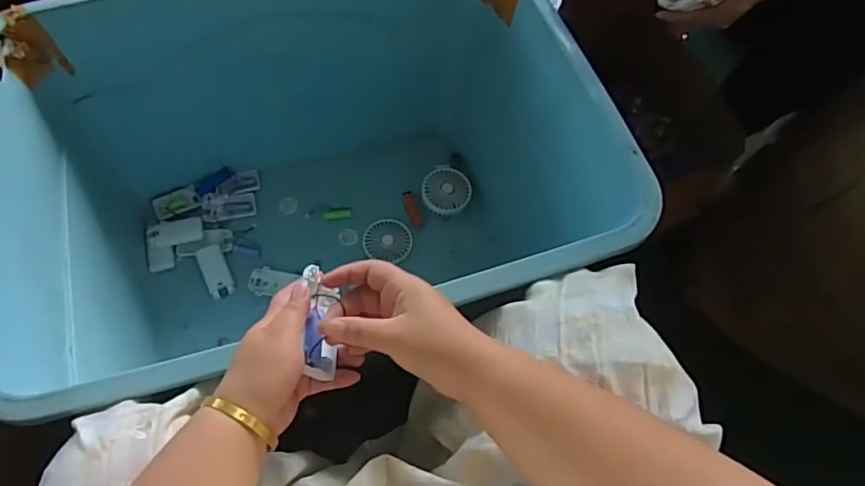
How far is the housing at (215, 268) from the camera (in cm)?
96.4
